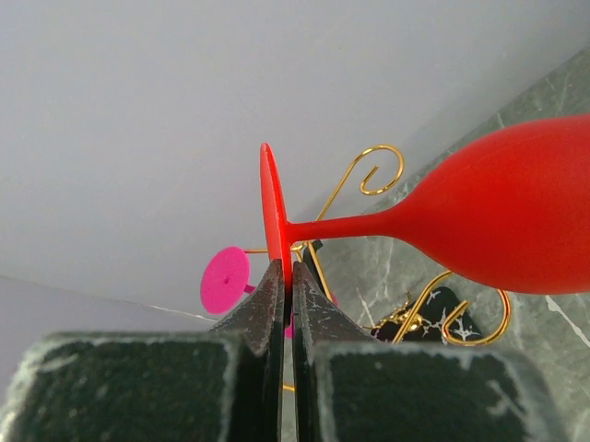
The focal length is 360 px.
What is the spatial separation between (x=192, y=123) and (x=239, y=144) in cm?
6.8

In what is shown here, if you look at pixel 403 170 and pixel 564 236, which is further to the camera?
pixel 403 170

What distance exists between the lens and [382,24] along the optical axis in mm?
417

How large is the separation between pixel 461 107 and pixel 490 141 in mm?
464

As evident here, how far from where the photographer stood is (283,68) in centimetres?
42.1

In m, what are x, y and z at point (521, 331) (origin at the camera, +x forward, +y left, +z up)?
(0.448, -0.285, -0.136)

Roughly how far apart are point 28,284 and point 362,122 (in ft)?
1.769

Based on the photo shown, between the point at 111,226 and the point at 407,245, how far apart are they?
1.483 feet

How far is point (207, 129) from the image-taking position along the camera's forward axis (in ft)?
1.473

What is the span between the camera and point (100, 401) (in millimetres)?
34

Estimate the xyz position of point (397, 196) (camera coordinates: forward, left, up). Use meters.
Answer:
(0.630, -0.181, 0.047)

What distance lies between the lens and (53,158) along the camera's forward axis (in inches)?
16.20

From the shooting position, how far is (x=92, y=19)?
1.084 ft

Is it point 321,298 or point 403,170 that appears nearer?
point 321,298

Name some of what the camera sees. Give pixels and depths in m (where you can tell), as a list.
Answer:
- pink glass [226,279]
- bowl [516,216]: 0.131 m

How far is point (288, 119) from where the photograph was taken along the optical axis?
475 millimetres

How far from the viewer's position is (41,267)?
514mm
